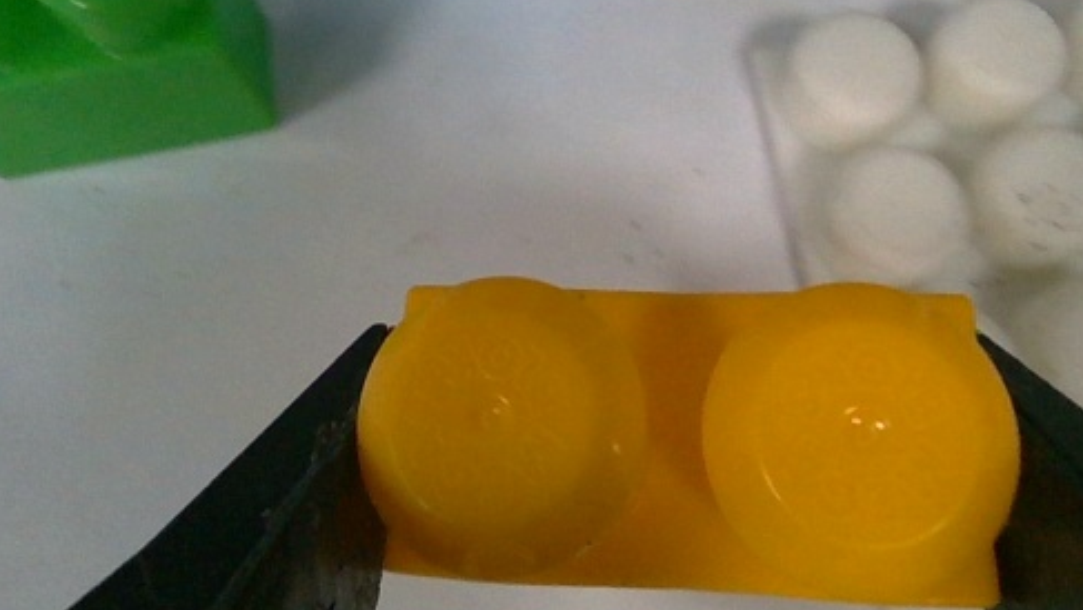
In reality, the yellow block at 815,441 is 2.8cm wide.
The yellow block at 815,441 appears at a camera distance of 7.3cm.
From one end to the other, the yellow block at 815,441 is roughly 5.6cm.
